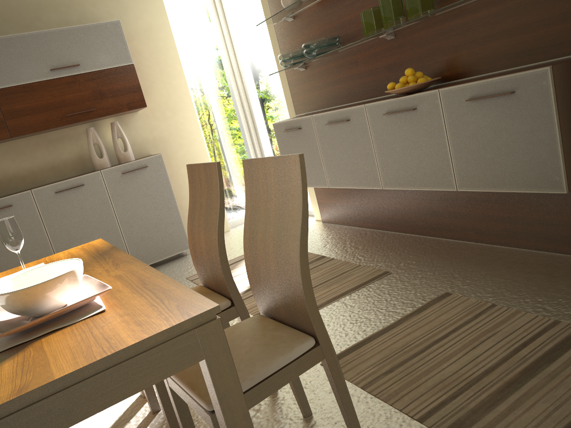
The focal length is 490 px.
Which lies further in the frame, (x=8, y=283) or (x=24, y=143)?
(x=24, y=143)

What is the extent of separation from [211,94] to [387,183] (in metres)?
2.80

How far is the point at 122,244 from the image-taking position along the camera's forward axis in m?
4.52

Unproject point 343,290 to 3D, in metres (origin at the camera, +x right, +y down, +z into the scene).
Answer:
(0.35, 0.47, 3.01)

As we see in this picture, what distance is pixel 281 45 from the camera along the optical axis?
434cm

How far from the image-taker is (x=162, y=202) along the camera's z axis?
4.68 m

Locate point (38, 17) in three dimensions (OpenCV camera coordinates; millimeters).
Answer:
(-2182, -1739, 4374)

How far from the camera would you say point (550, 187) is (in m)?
2.28

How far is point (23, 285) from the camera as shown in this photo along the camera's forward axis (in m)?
1.36

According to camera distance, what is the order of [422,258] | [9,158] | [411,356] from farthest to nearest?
[9,158], [422,258], [411,356]

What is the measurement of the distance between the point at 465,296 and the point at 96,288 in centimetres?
189

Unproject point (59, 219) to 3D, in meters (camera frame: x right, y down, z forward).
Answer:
(-1.94, 0.05, 4.24)

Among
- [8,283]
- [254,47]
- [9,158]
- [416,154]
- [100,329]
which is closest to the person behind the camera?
[100,329]

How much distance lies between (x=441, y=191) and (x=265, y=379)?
229cm

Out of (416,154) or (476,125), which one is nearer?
(476,125)

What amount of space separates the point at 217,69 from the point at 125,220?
197 cm

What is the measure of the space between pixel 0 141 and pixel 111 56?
1.17 metres

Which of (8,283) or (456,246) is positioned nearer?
(8,283)

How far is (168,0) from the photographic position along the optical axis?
5052 mm

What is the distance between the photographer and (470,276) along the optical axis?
2.75 m

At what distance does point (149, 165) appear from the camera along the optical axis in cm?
460

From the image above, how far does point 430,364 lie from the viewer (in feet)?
6.68

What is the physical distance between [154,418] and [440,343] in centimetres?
130
